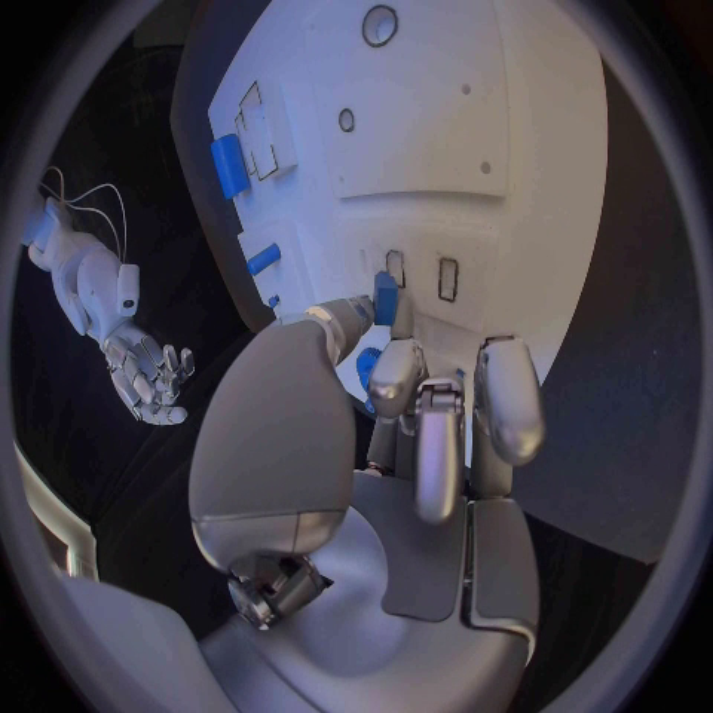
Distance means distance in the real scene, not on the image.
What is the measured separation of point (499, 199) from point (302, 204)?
154mm

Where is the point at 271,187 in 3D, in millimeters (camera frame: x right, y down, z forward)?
(-90, -137, 167)

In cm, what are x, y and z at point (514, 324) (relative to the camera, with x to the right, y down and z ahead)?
(9.5, -1.6, 10.3)

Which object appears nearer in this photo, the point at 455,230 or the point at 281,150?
the point at 455,230

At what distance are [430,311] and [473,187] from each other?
0.072 meters

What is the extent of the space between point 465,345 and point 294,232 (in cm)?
17.4

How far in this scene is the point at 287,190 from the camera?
0.159m

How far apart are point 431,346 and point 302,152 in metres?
0.166

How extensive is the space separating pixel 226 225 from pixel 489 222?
0.360 meters

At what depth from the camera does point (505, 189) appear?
2.66 inches

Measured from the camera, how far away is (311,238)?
17.6cm

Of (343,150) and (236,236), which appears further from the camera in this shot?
(236,236)

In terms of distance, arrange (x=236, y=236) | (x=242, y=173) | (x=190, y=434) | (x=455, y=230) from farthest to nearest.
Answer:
(x=190, y=434)
(x=236, y=236)
(x=242, y=173)
(x=455, y=230)

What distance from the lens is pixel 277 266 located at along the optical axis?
0.720 feet

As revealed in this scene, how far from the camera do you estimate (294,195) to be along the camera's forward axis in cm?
15.7

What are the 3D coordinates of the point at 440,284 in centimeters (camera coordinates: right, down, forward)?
(5.1, -3.6, 11.9)

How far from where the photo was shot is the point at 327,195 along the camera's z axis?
13.9 cm

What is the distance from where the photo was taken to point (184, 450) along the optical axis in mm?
677

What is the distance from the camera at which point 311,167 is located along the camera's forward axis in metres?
0.131

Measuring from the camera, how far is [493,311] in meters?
0.109

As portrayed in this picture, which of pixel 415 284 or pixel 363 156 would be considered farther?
pixel 415 284

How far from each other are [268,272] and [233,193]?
92 mm

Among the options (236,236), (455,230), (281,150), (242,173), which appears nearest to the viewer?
(455,230)
